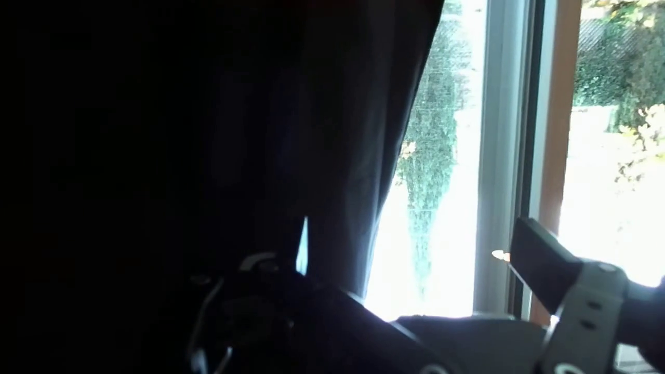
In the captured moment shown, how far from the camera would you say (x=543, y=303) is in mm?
134

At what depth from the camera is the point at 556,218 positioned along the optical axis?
40.3 centimetres

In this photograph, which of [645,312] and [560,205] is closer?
[645,312]

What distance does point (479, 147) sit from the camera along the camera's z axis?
448 mm

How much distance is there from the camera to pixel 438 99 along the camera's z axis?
17.18 inches

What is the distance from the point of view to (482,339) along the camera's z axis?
0.088 meters

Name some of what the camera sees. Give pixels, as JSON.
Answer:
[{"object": "dark drape", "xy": [311, 130]}]

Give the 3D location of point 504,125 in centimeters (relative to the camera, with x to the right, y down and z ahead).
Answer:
(19.1, -7.1, 43.0)

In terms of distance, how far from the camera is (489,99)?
43.3 cm

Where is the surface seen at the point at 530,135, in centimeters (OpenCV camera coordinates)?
(20.7, -5.7, 40.4)

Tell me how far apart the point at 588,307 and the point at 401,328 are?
0.045 metres

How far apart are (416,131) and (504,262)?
0.617 ft

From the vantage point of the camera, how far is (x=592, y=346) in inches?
2.98

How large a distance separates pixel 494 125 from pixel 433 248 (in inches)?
6.39

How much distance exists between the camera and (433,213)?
1.528 ft

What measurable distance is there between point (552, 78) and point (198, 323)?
402 millimetres

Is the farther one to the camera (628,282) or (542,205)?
(542,205)
